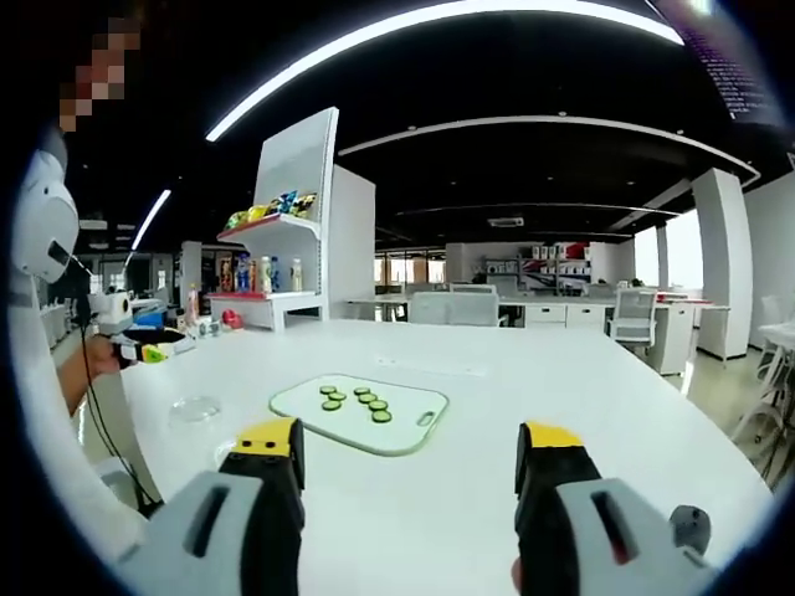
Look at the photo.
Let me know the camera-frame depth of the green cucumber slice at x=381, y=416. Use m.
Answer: Roughly 0.366 m from the viewpoint.
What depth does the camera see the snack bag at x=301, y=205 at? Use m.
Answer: The depth is 1.272 m.
